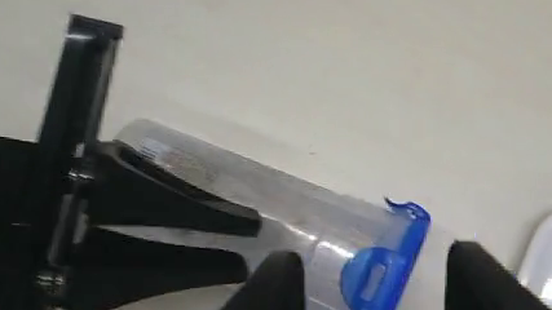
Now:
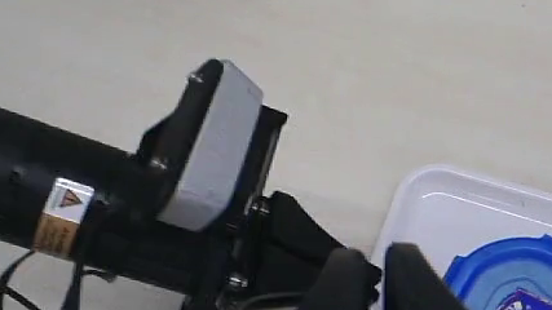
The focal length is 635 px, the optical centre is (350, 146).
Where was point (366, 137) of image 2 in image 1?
[492, 155]
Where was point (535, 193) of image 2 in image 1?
out of view
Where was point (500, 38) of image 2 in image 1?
out of view
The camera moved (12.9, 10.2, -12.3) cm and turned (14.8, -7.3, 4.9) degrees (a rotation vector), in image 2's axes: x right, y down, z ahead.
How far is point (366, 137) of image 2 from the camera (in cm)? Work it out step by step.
In image 1: (492, 155)
Lens distortion: small
Corrected for the turn = (492, 155) rotated by (-14.8, 7.3, -4.9) degrees = (595, 310)
Disparity in x = 595 - 366 = 229 px
Pixels from centre = 595 - 350 = 245 px
Depth = (focal length × move right - pixels from centre × move ahead) / disparity = (635 × 12.9 - 245 × (-12.3)) / 229 = (8191.5 - (-3013.5)) / 229 = 11205 / 229 = 48.9 cm
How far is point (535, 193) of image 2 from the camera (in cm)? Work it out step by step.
In image 1: out of view, so can't triangulate
Estimated depth ≈ 43.9 cm
